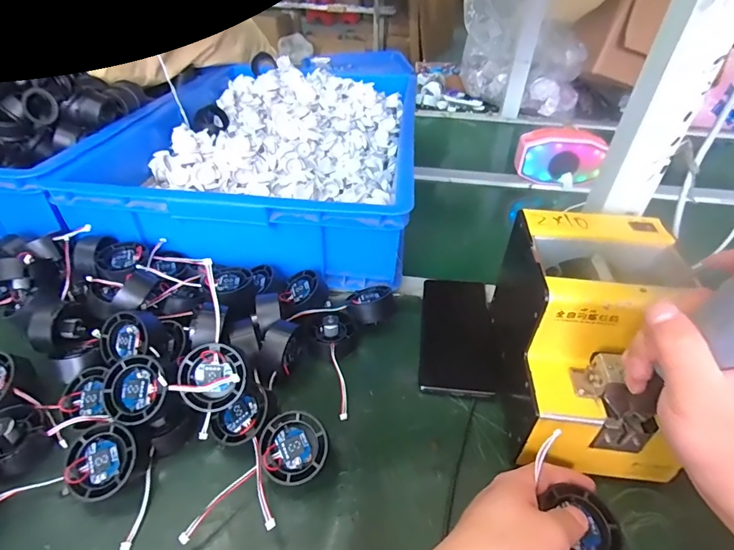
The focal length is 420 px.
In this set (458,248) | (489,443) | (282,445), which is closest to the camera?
(282,445)

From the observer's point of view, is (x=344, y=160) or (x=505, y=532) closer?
(x=505, y=532)

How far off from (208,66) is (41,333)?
0.709 metres

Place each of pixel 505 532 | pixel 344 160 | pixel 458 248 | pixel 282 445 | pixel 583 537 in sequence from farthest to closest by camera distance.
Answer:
pixel 458 248
pixel 344 160
pixel 282 445
pixel 583 537
pixel 505 532

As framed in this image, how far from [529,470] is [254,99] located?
0.796 m

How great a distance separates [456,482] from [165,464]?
24.0 cm

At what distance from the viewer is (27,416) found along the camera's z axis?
34.6 centimetres

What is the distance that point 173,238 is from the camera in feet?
1.667

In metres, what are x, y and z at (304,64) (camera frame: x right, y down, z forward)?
(-0.205, -0.689, 1.368)

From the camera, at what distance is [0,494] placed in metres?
0.304

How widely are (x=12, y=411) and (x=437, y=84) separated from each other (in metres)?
1.101

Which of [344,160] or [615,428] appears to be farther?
[344,160]

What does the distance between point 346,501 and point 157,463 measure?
160mm

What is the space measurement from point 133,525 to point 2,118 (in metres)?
0.602

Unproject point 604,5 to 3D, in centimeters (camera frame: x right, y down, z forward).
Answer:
(50.5, -57.2, 88.6)

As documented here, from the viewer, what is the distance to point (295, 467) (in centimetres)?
32.2

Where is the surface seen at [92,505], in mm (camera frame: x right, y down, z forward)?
(-204, 171, 310)

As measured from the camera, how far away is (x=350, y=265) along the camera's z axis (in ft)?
1.636

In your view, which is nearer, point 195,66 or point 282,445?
point 282,445

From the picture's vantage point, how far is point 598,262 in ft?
1.184

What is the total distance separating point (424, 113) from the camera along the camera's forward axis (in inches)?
41.80

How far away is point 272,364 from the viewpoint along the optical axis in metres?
0.386

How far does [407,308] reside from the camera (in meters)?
0.487
